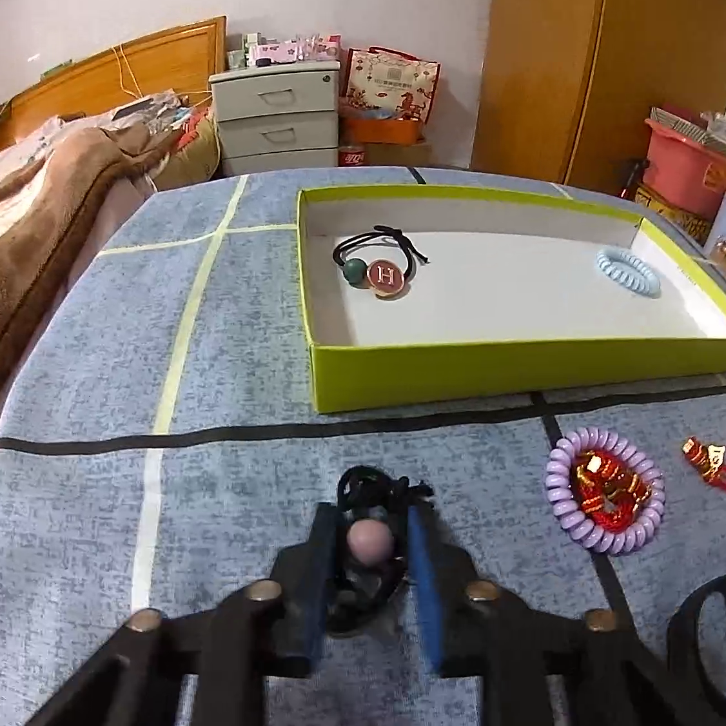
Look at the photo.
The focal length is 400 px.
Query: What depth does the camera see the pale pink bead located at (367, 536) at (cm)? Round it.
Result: Approximately 11 centimeters.
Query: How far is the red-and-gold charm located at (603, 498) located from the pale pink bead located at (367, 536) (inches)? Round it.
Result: Approximately 3 inches.
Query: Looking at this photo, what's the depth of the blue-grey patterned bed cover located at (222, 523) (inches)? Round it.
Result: Approximately 5 inches.
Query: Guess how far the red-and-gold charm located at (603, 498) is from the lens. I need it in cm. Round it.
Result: Approximately 12 centimeters.
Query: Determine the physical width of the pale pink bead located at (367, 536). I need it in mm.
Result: Approximately 13 millimeters.
